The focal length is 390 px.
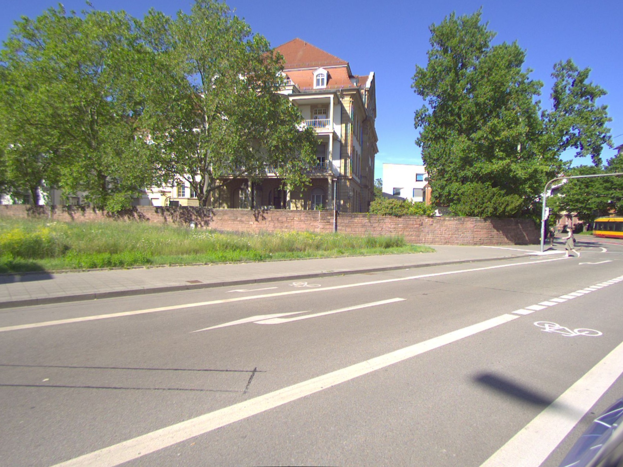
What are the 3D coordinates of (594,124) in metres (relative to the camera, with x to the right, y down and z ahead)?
(21.61, -8.04, 30.32)

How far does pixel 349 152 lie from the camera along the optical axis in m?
42.2

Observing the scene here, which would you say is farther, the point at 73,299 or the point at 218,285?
the point at 218,285

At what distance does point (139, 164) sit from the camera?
2709 centimetres

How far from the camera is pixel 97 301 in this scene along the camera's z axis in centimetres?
752

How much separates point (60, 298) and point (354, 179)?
38.9 m

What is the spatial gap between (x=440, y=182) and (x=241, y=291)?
51.2 meters

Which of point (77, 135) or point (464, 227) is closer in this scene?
point (464, 227)

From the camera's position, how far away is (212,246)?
14796 mm

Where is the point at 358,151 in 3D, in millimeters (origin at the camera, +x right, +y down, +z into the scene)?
(5890, -9952, 48923)

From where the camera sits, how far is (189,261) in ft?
40.6

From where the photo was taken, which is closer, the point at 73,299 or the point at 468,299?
the point at 73,299

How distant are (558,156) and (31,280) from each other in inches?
1491

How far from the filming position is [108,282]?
8803mm

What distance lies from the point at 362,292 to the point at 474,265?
8986 mm

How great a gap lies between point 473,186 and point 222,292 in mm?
29548

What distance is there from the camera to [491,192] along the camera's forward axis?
31.9m

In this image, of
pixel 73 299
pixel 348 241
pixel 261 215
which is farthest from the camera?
pixel 261 215

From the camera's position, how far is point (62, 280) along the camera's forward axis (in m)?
8.83

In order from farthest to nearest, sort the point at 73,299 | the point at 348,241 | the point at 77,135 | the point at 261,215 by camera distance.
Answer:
the point at 77,135, the point at 261,215, the point at 348,241, the point at 73,299

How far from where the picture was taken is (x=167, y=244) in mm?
14243

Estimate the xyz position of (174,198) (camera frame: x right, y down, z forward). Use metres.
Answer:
(-24.45, -5.98, 68.06)

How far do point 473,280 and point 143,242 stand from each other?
436 inches
